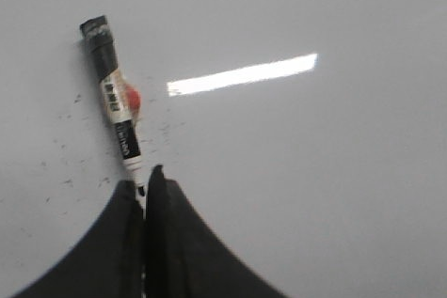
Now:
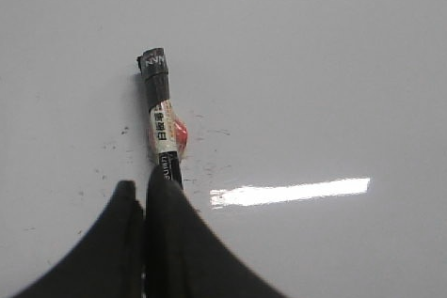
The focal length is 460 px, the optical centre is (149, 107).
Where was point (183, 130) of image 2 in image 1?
[135, 94]
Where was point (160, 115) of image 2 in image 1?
[111, 86]
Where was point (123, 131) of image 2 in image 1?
[76, 99]
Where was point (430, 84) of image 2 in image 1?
[367, 24]
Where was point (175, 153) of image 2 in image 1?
[130, 122]
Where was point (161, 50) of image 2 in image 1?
[104, 18]
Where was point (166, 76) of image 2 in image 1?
[112, 45]
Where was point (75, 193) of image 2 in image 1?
[37, 165]
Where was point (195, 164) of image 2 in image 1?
[149, 125]
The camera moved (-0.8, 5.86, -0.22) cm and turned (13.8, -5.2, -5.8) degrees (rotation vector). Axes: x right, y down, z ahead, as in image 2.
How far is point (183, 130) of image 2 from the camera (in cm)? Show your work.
Match in image 1: (135, 94)
Lens distortion: small
Without the rotation = (135, 94) rotated by (-13.8, 5.2, 5.8) degrees = (173, 207)
Disparity in y = 207 - 130 = 77 px
Pixels from centre = 207 - 107 = 100 px
Depth = (focal length * move down - pixels from centre * move ahead) / disparity = (460 * 5.86 - 100 * (-0.22)) / 77 = (2695.6 - (-22)) / 77 = 2717.6 / 77 = 35.3 cm
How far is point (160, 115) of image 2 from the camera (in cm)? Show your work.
Match in image 1: (111, 86)
Lens distortion: small
Without the rotation = (111, 86) rotated by (-13.8, 5.2, 5.8) degrees = (149, 196)
Disparity in y = 196 - 115 = 81 px
Pixels from centre = 196 - 107 = 89 px
Depth = (focal length * move down - pixels from centre * move ahead) / disparity = (460 * 5.86 - 89 * (-0.22)) / 81 = (2695.6 - (-19.58)) / 81 = 2715.18 / 81 = 33.5 cm
